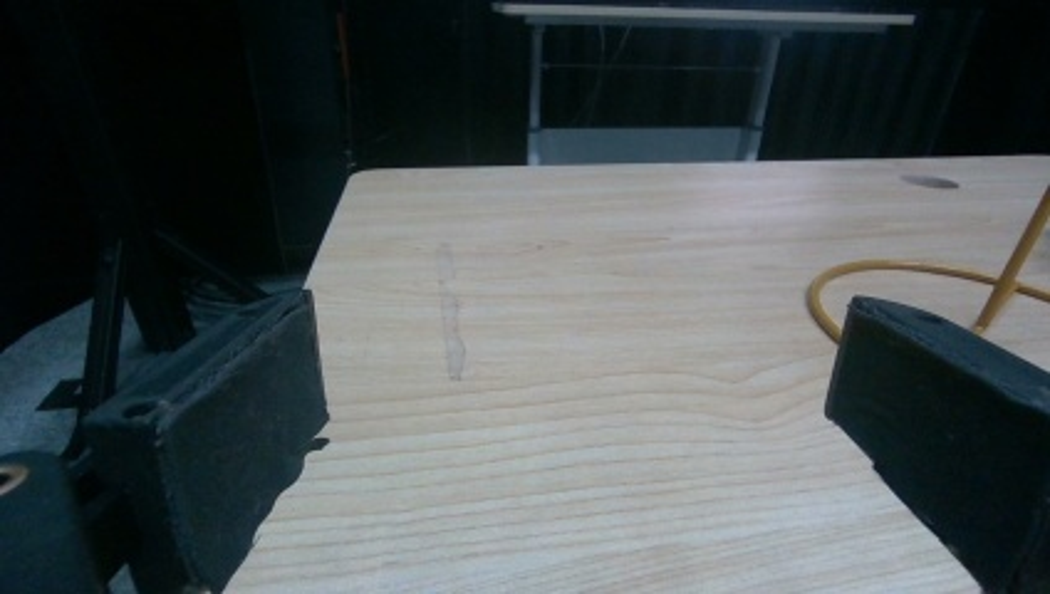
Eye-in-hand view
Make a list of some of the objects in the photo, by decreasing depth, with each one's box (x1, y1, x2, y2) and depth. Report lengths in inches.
1. white table: [493, 2, 914, 166], 49.4 in
2. yellow cable: [807, 260, 1050, 342], 11.9 in

